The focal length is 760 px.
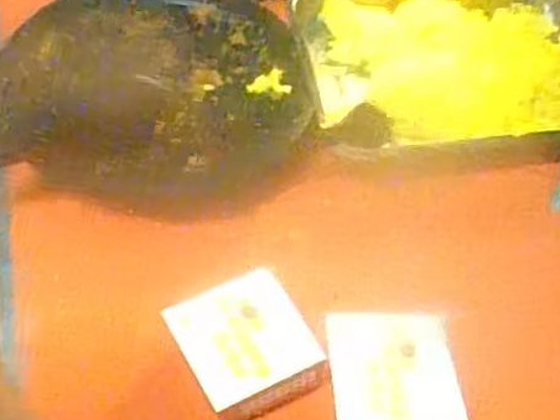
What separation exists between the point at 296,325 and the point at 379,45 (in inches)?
16.38

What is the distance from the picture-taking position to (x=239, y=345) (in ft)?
2.151

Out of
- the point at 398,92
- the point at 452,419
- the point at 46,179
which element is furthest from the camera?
the point at 398,92

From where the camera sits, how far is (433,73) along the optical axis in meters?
0.915

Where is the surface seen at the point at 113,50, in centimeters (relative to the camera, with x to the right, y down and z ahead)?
(-19.7, -18.8, 90.3)

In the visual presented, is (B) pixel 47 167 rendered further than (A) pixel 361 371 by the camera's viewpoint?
Yes

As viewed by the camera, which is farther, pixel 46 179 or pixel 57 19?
pixel 57 19

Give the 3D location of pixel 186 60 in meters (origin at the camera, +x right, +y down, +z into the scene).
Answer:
(-0.111, -0.177, 0.906)

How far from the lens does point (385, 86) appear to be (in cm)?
90.4

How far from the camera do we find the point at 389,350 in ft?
2.075

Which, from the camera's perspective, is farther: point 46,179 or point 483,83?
point 483,83

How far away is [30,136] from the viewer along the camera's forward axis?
826mm

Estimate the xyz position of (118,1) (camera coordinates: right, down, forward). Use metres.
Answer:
(-0.204, -0.263, 0.969)

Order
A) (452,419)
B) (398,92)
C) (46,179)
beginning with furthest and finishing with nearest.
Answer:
(398,92) > (46,179) > (452,419)

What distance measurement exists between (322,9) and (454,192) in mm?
288

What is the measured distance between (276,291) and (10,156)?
13.34 inches

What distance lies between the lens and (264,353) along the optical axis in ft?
2.140

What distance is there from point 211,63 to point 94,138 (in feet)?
0.552

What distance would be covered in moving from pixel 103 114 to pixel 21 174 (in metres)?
0.112

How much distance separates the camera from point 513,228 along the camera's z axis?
81.6cm

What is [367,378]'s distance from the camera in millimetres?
624

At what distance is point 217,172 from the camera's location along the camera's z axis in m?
0.829

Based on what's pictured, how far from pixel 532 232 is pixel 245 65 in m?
0.374
